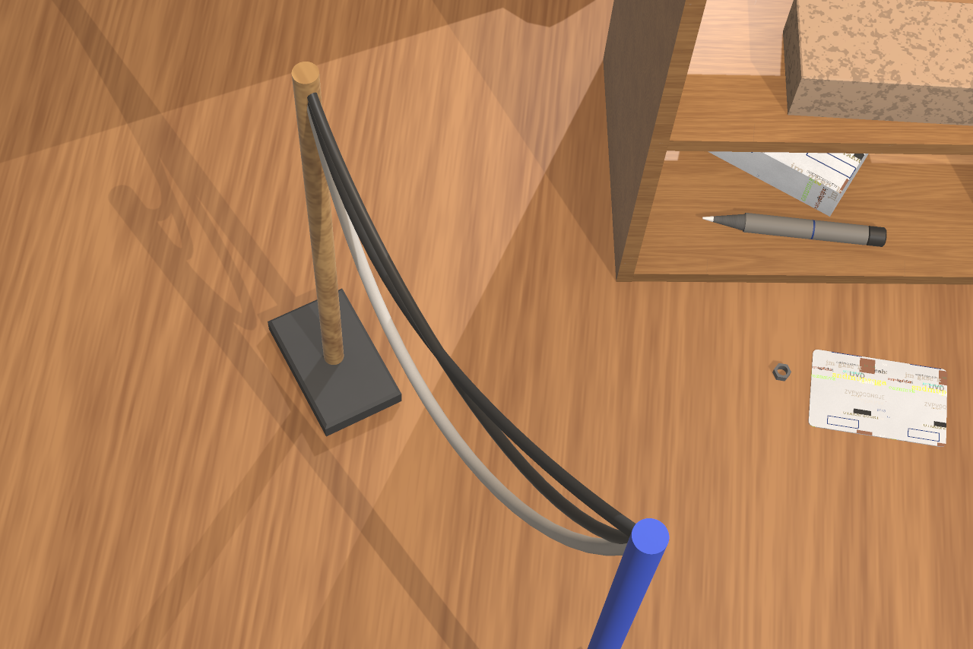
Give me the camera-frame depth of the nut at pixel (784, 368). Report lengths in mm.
982 mm
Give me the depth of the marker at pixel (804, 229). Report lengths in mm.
1006 mm
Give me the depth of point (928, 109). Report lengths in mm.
863 mm
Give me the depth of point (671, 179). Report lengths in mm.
1033 mm
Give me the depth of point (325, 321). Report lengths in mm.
904 mm
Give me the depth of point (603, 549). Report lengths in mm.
569 mm
